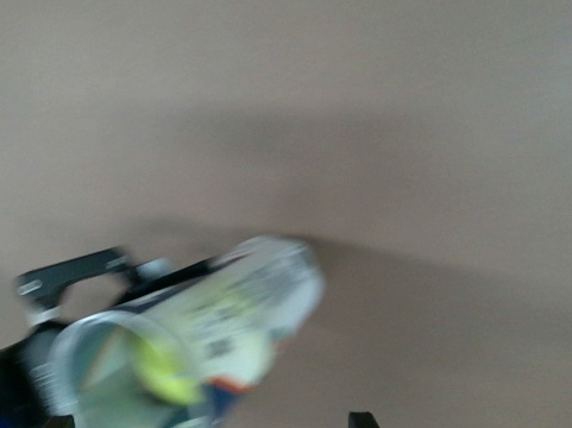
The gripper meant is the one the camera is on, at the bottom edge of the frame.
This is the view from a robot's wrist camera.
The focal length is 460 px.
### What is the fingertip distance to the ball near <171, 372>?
~2.2 inches

